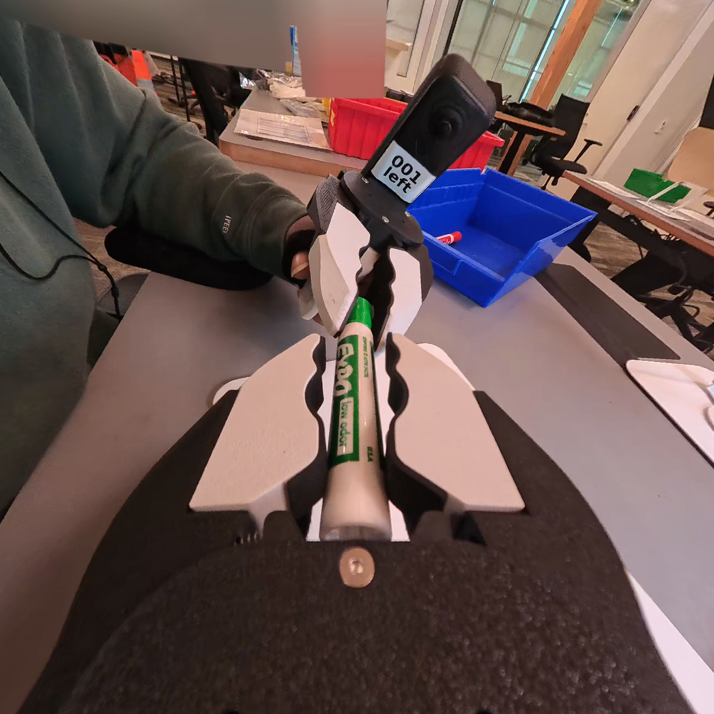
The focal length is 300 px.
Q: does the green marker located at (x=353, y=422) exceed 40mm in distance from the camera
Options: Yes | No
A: Yes
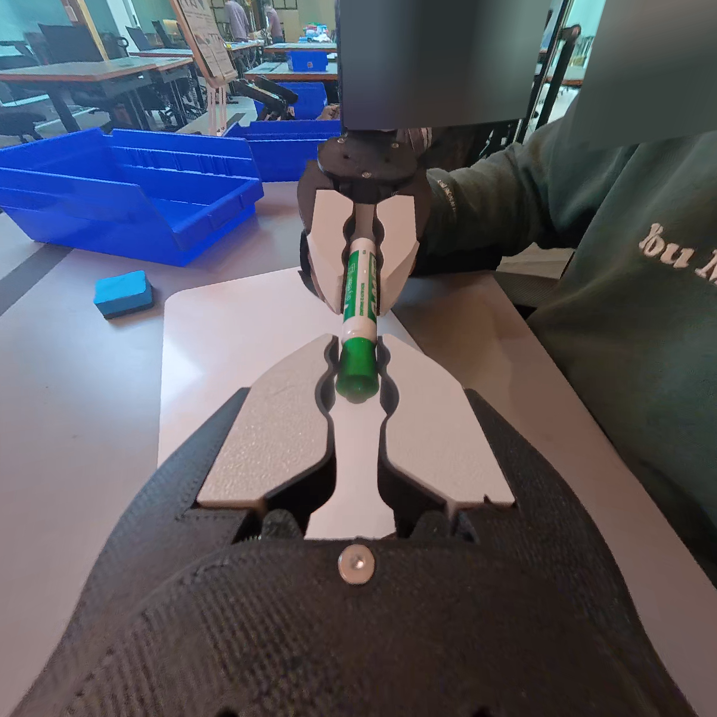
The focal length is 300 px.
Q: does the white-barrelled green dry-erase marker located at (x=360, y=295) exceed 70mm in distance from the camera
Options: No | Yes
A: Yes
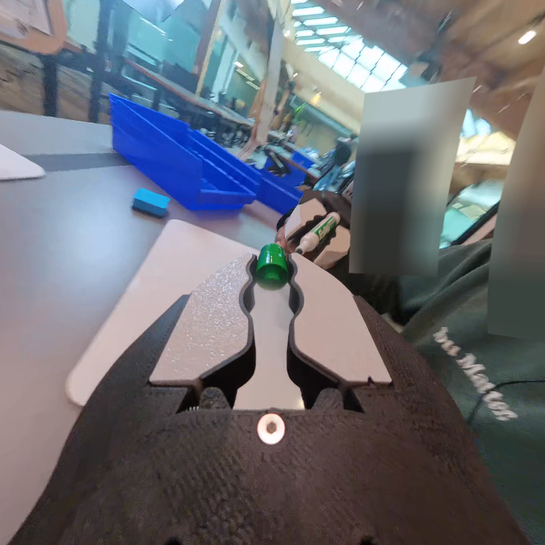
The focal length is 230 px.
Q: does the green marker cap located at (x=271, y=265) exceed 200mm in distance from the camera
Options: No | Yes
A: No
